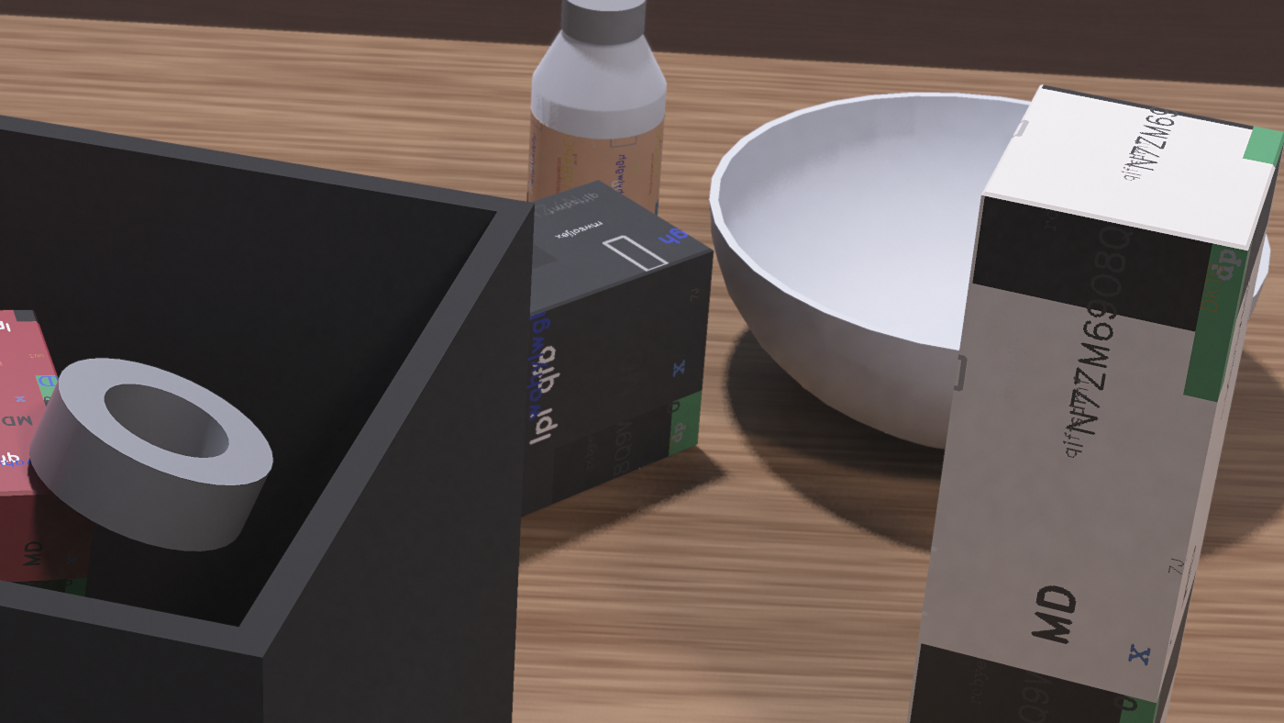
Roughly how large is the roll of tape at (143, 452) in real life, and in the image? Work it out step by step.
Physical size ≈ 5.3 cm
Edge pixels: (46, 409), (254, 501)
Size in the image = √((254 − 46)² + (501 − 409)²) = 227 px
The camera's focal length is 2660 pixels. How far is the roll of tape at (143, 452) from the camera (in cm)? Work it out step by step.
Distance from the camera = focal length × physical size / size in the image = 2660 × 5.3 / 227 = 62.1 cm
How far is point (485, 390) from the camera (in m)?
0.664
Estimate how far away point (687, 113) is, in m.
1.125
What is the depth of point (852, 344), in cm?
84.7
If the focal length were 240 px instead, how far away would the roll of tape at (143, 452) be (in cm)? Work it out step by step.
Distance from the camera = focal length × physical size / size in the image = 240 × 5.3 / 227 = 5.6 cm
